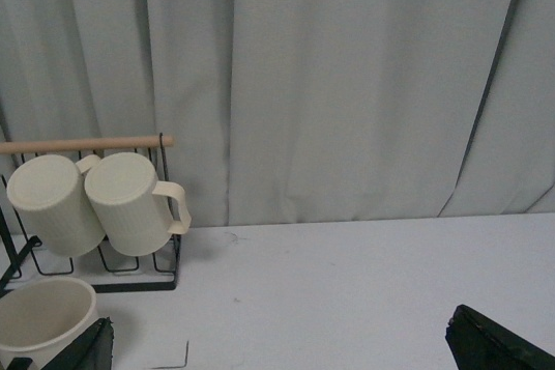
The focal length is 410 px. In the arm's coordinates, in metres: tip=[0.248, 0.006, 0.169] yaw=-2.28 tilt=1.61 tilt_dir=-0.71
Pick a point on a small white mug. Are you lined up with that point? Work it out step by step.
Small white mug: pixel (41, 316)
Going straight down, the gripper lands: below the picture
Offset right in the picture ≈ -0.201 m
Offset up in the picture ≈ 0.241 m
Picture right, in the arm's axes = (cos(yaw), sin(yaw)) = (cos(-2.28), sin(-2.28)) = (-0.651, -0.759)
Picture up, in the arm's axes = (-sin(yaw), cos(yaw)) = (0.759, -0.651)
Move = offset right × picture right + offset up × picture up = -0.201 × (-0.651, -0.759) + 0.241 × (0.759, -0.651) = (0.314, -0.004) m
Goal = tip + move = (0.248, 0.006) + (0.314, -0.004) = (0.562, 0.002) m
Length of the move = √(0.314² + (-0.004)²) = 0.314 m
Lined up (within 0.02 m)? 0.314 ≥ 0.02, so no
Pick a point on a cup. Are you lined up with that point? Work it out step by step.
Cup: pixel (127, 196)
Going straight down, the gripper lands: below the picture
Offset right in the picture ≈ -0.114 m
Offset up in the picture ≈ 0.302 m
Picture right, in the arm's axes = (cos(yaw), sin(yaw)) = (cos(-2.28), sin(-2.28)) = (-0.651, -0.759)
Picture up, in the arm's axes = (-sin(yaw), cos(yaw)) = (0.759, -0.651)
Move = offset right × picture right + offset up × picture up = -0.114 × (-0.651, -0.759) + 0.302 × (0.759, -0.651) = (0.303, -0.110) m
Goal = tip + move = (0.248, 0.006) + (0.303, -0.110) = (0.551, -0.104) m
Length of the move = √(0.303² + (-0.110)²) = 0.322 m
Lined up (within 0.02 m)? 0.322 ≥ 0.02, so no
